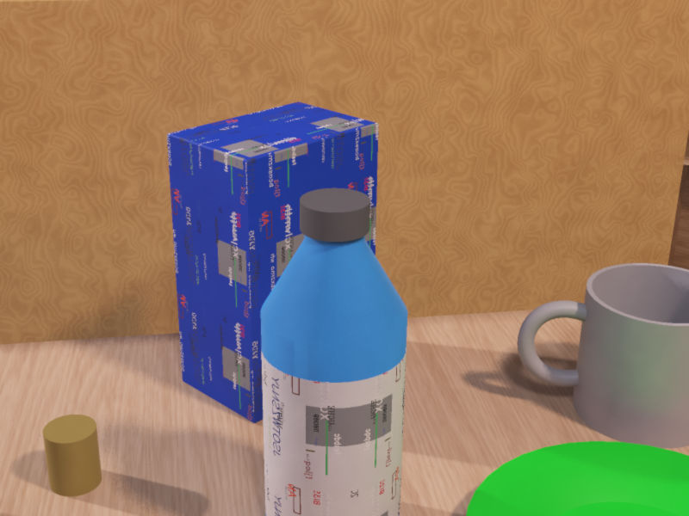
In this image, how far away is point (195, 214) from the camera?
0.558 meters

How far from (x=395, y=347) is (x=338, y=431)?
4.4cm

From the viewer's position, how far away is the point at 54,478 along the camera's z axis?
0.511 meters

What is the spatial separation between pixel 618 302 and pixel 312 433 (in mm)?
258

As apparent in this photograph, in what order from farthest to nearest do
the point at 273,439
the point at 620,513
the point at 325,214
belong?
1. the point at 620,513
2. the point at 273,439
3. the point at 325,214

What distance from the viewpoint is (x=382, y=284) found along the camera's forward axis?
42.8 cm

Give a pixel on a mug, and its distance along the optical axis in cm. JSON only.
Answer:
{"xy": [625, 353], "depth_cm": 54.5}

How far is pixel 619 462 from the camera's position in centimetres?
52.4

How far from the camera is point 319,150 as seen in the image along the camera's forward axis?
550 mm

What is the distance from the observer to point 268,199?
532 millimetres

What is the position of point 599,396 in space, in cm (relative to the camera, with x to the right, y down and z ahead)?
(14.5, 7.9, 56.6)

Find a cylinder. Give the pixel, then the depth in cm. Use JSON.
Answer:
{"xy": [72, 455], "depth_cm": 50.4}

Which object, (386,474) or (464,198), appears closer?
(386,474)

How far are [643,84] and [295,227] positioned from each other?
0.391 meters

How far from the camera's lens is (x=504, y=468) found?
512 mm

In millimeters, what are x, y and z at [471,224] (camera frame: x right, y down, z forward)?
(106, -28, 833)

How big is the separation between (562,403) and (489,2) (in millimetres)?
326

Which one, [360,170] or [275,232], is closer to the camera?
[275,232]

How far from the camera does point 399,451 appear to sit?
0.459 metres
